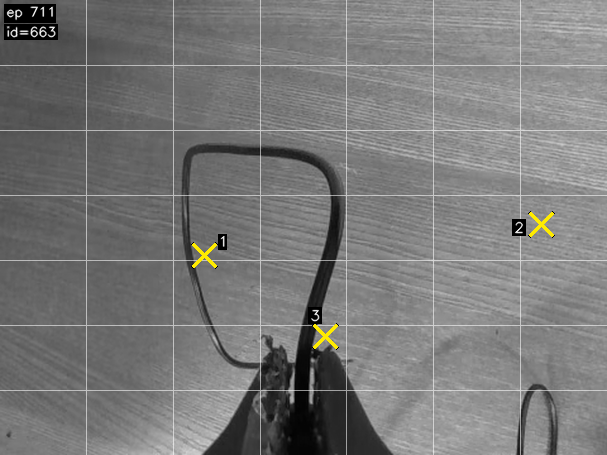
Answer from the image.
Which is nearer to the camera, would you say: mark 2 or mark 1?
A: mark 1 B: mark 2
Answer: B
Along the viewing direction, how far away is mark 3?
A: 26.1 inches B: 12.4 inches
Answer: B
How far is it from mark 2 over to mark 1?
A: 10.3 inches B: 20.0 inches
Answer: A
